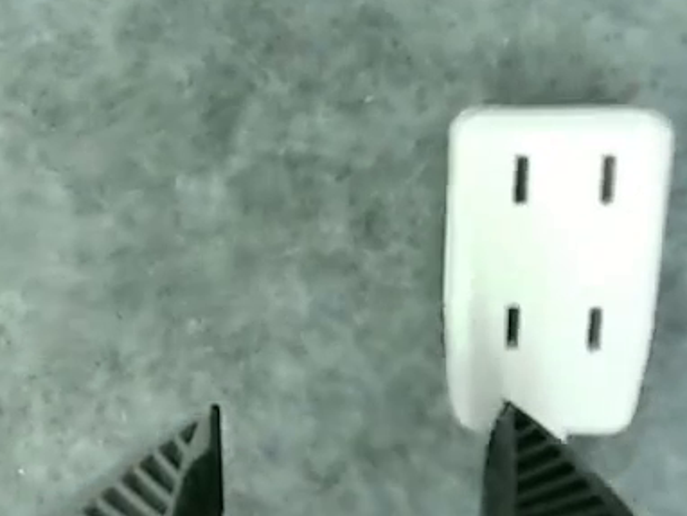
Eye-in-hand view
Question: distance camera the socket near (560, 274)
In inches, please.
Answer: 4.8 in

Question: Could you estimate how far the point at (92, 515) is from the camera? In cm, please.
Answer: 9.4 cm

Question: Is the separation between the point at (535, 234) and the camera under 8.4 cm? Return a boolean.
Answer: False

